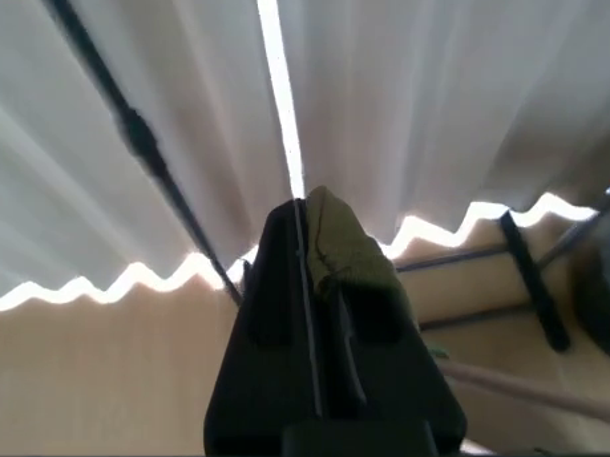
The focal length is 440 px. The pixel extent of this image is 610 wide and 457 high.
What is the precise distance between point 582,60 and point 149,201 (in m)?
0.84

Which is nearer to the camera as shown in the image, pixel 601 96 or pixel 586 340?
pixel 601 96

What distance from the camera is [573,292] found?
1131 millimetres

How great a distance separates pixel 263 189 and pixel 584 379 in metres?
0.87

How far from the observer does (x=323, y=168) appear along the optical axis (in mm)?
875

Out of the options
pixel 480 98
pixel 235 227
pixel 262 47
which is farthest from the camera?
pixel 235 227

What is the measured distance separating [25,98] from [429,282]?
1.00m

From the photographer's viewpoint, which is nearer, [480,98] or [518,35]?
[518,35]

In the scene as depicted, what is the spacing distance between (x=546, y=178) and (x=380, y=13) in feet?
2.27

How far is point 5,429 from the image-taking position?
3.668ft

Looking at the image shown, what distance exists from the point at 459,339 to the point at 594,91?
24.44 inches

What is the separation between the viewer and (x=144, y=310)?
1.23 m

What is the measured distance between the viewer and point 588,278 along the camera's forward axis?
1070mm

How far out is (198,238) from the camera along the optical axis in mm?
669

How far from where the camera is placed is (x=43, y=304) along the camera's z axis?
49.64 inches

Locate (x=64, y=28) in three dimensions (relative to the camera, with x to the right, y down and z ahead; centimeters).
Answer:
(-19.3, -16.1, 33.7)

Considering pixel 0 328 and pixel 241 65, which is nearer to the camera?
pixel 241 65

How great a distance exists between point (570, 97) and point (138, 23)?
756mm

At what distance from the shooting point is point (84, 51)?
35.9cm

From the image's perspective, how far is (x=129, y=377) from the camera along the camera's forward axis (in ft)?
3.79

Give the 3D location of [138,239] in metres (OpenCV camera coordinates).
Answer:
(-0.396, 0.026, 1.011)

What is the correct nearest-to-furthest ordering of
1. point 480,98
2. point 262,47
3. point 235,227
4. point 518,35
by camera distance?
point 262,47
point 518,35
point 480,98
point 235,227

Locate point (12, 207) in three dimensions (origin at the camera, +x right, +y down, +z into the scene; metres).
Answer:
(-0.601, -0.043, 0.854)
